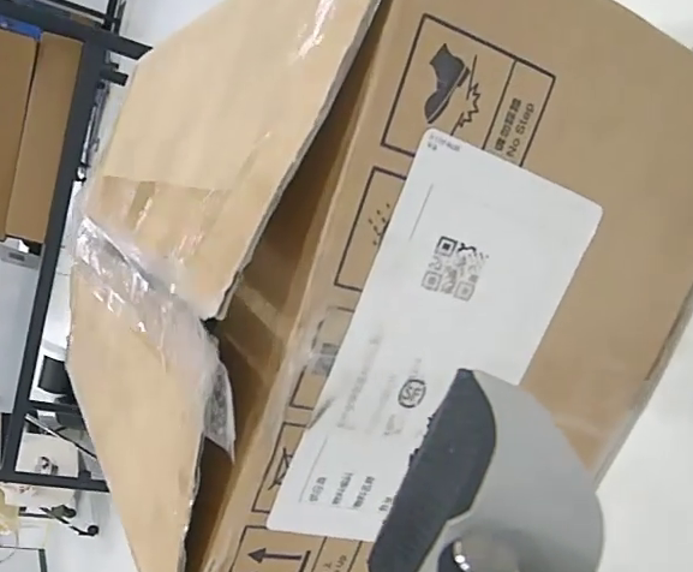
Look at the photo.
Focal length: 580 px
- depth of the box at (258, 112) relative to the spot at pixel (513, 571), how much more
(Unit: metres)
= 0.118
- How much farther from the camera is the spot at pixel (650, 488) than the spot at pixel (287, 234) in metres?
= 0.066
- Is it more than 0.09 m from the camera to the spot at pixel (339, 559)? Reply YES or NO.
= YES
- Guess how far the spot at pixel (244, 183) is from the lens. (Unit: metres)
= 0.181
- Tell me the distance from the viewpoint to the spot at pixel (688, 329). (Unit: metres)
= 0.251
- For this image, is the spot at pixel (456, 43) less than 0.09 m away from the camera? Reply YES or NO.
= NO
